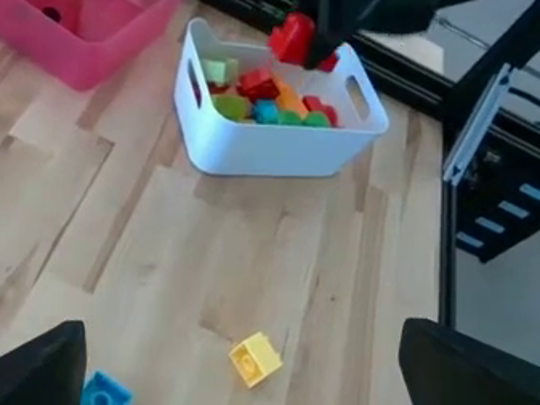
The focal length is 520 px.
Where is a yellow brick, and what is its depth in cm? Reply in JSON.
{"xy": [253, 356], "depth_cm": 40.0}
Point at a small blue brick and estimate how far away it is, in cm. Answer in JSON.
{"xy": [104, 394], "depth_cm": 35.8}
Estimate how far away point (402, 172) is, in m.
0.614
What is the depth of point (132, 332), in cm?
40.9
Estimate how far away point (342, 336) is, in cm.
47.0
